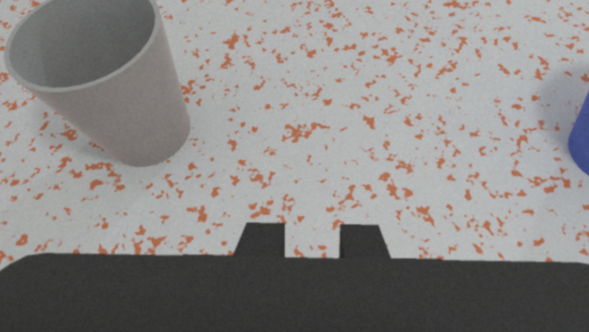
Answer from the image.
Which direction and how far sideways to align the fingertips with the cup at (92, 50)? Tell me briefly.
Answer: Approximately 0.152 m left.
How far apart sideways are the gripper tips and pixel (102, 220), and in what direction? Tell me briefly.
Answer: 0.144 m left or so.
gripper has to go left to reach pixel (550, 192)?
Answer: nope
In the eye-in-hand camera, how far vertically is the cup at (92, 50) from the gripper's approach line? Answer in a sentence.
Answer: Shift 0.066 m up to line up.
